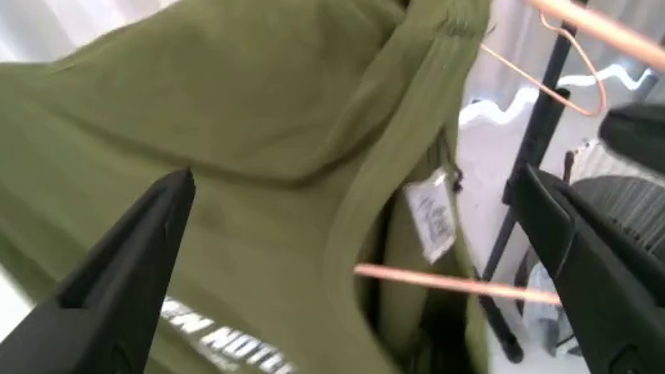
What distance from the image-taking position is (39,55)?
3.345 ft

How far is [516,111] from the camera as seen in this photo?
164.6 cm

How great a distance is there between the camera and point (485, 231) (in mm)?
1341

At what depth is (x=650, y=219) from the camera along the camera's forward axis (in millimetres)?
1077

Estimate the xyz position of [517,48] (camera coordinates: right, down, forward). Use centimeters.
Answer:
(64.0, -48.0, 144.2)

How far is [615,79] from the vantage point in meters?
1.681

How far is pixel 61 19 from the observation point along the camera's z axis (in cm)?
99.1

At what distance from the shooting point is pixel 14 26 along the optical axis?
0.952 meters

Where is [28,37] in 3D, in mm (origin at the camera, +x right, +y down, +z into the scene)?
(-742, -365, 982)

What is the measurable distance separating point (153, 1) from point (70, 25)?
21.5 centimetres

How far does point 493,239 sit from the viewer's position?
1.323m

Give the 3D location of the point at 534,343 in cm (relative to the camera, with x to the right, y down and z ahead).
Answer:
(54.5, 42.4, 112.0)

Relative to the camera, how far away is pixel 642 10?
1464 millimetres
